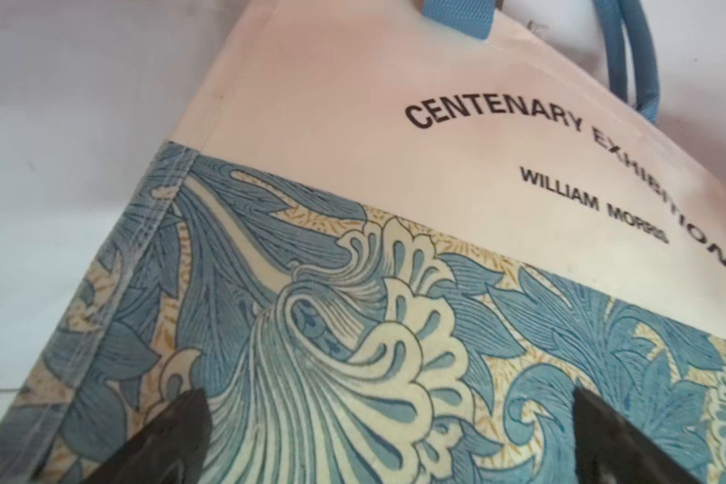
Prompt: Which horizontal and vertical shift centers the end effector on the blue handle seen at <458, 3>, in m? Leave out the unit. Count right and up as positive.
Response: (0.039, 0.086)

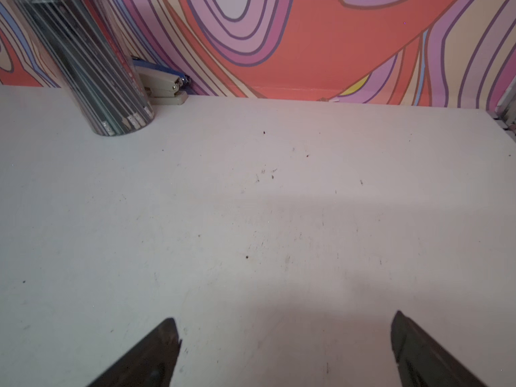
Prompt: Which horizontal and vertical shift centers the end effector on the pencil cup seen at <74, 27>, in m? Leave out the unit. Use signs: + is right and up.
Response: (-0.225, 0.135)

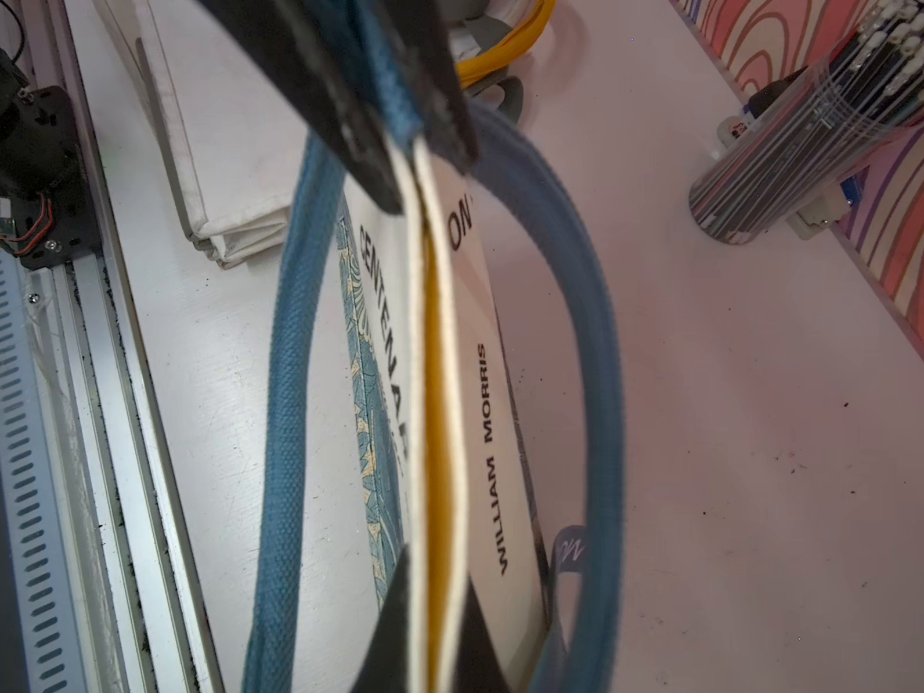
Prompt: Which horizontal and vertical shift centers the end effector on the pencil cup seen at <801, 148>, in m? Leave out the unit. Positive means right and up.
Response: (0.292, 0.082)

